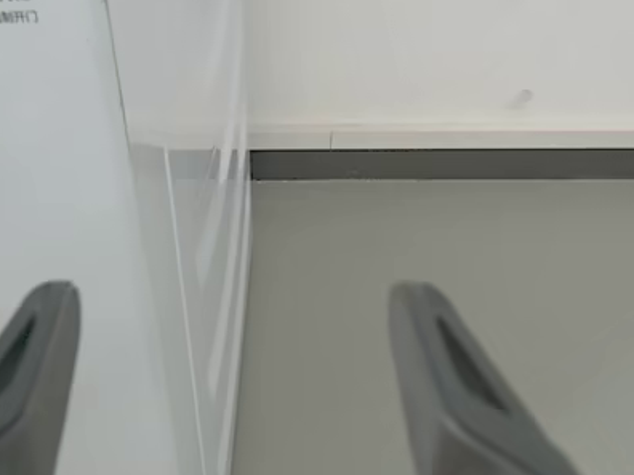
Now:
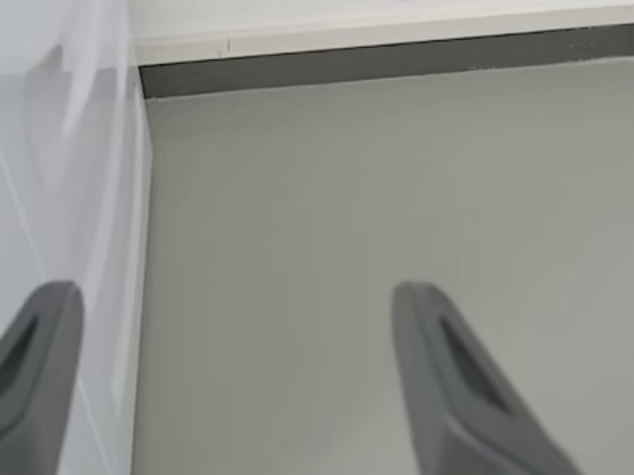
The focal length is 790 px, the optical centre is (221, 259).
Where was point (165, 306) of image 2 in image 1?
[260, 384]
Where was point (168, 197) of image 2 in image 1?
[267, 278]
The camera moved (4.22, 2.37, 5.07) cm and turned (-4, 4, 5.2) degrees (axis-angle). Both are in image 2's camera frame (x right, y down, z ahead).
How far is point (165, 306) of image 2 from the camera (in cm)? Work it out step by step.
Same point in image 1: (260, 384)
Lens distortion: small
With the camera's turn undone = (260, 384) rotated by (4, -4, -5.2) degrees = (213, 326)
Shift in x = 213 - 165 = 48 px
Pixels from centre = 213 - 221 = -8 px
Depth = (focal length * move right - pixels from centre * move ahead) / shift = (790 * 4.22 - (-8) * 5.07) / 48 = (3333.8 - (-40.56)) / 48 = 3374.36 / 48 = 70.3 cm
